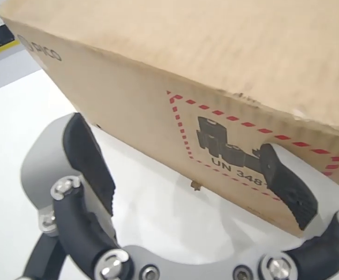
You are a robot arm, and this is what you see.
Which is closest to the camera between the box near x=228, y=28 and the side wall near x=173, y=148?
the box

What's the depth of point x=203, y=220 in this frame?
22.8 centimetres

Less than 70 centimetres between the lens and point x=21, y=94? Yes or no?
yes

